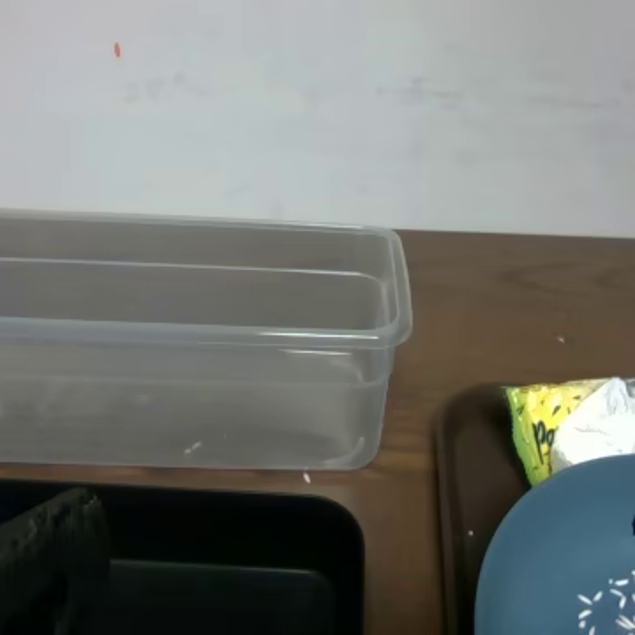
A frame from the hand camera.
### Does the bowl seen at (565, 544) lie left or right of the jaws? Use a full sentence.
To bring the tool in line with the bowl seen at (565, 544), nudge it right.

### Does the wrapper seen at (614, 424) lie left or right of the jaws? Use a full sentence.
To bring the tool in line with the wrapper seen at (614, 424), nudge it right.

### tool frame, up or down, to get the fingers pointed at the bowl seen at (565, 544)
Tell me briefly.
Move down.

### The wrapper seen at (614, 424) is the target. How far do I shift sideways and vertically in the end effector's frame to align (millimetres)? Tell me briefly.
Go 139 millimetres to the right and 125 millimetres down.

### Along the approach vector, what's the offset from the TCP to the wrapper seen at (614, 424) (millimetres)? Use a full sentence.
The axial distance from the jaws to the wrapper seen at (614, 424) is 195 millimetres.

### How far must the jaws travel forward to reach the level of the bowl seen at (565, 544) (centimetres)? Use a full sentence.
The fingertips would draw even with the bowl seen at (565, 544) after a forward move of 11.7 centimetres.

